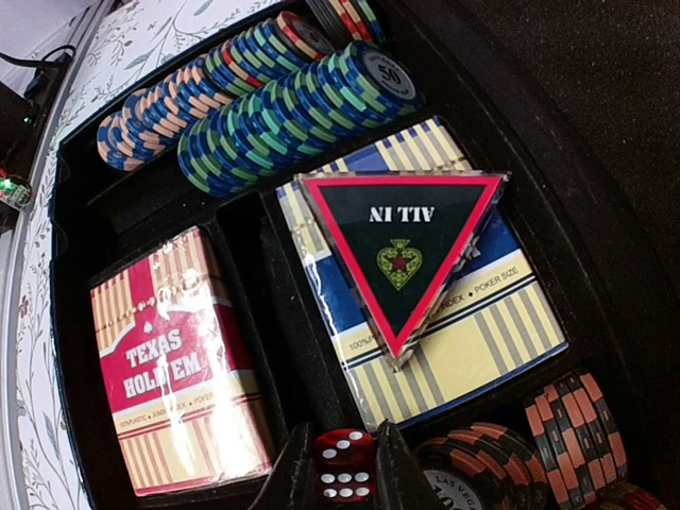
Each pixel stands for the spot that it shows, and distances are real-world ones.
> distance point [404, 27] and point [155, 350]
0.160 metres
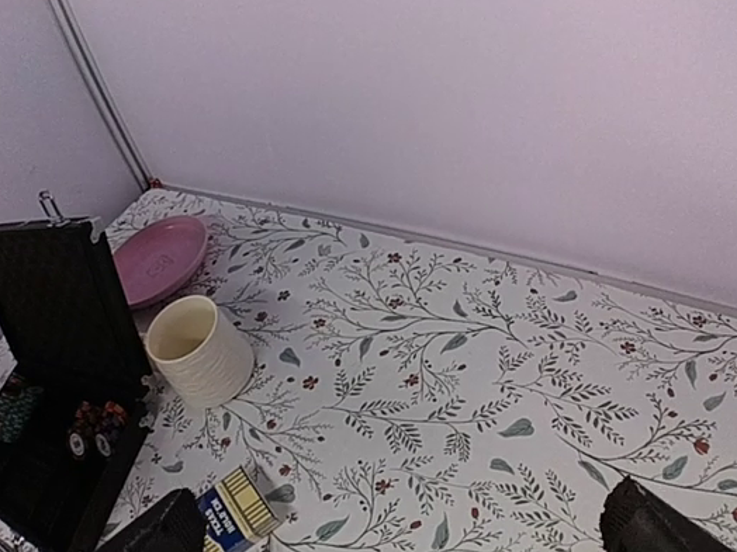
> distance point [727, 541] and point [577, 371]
0.218 metres
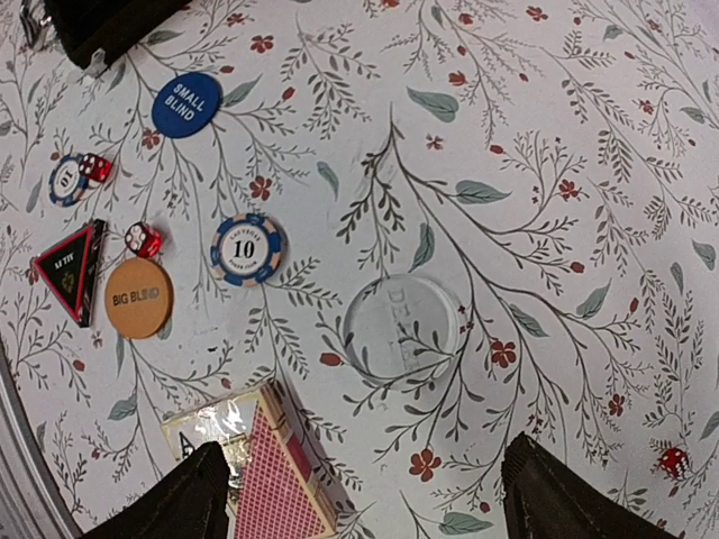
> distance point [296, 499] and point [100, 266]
0.181 metres
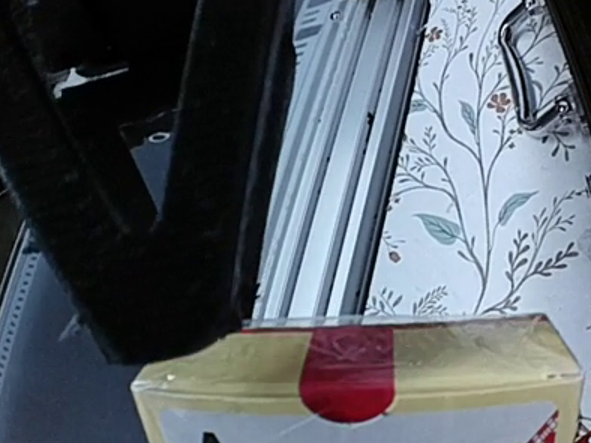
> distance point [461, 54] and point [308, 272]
0.188 metres
